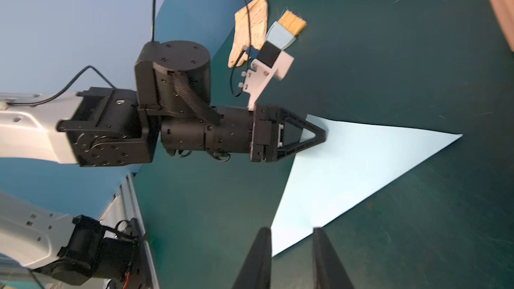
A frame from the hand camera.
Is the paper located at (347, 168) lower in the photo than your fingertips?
No.
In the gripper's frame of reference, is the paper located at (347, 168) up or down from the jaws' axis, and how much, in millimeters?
Down by 112mm.
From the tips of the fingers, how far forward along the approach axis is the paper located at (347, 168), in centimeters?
18.6cm.
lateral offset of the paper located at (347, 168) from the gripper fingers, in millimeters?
Right by 77mm.
